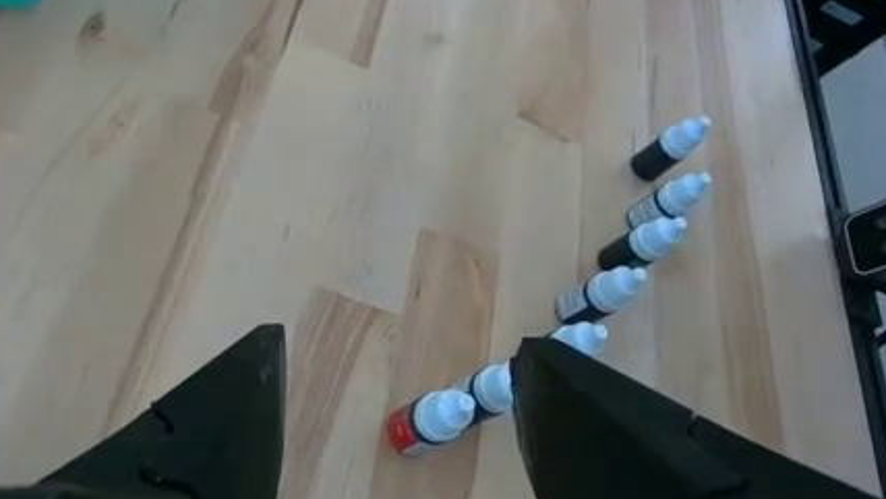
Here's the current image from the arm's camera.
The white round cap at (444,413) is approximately 1.9 centimeters in width.
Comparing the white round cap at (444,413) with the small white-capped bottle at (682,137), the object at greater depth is the small white-capped bottle.
